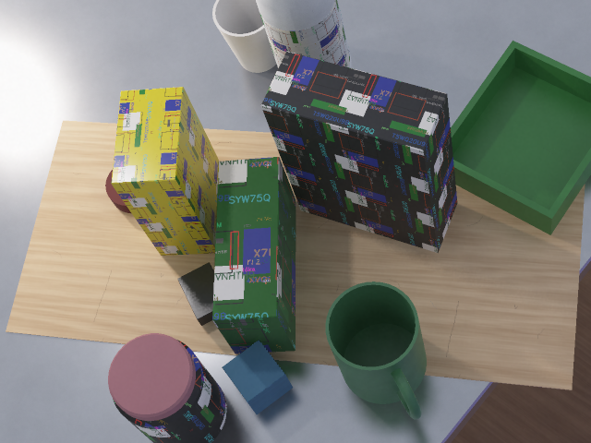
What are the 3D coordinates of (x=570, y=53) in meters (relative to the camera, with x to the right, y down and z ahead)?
(0.286, -0.176, 1.204)

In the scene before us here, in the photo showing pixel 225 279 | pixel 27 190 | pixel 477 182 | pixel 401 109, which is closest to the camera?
pixel 401 109

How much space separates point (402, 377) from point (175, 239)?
284 mm

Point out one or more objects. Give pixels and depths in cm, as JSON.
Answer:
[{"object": "tray", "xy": [526, 137], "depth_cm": 116.6}, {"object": "box", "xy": [166, 170], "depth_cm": 103.0}]

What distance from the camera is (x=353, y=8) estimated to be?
127.3 centimetres

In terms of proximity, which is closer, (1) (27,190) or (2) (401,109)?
(2) (401,109)

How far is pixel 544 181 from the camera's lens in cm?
114.3

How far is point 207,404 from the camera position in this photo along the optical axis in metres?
1.031

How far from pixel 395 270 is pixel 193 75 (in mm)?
328

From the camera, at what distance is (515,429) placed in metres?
1.872

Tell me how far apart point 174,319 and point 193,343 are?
3.4cm

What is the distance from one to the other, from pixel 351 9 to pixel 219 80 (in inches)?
6.52

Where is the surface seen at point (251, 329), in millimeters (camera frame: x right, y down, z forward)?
(-40, 99, 1058)

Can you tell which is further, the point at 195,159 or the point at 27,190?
the point at 27,190

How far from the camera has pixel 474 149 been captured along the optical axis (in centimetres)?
117.1

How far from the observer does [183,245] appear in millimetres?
1158

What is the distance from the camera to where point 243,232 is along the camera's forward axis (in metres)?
1.070

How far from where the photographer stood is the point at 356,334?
1107mm
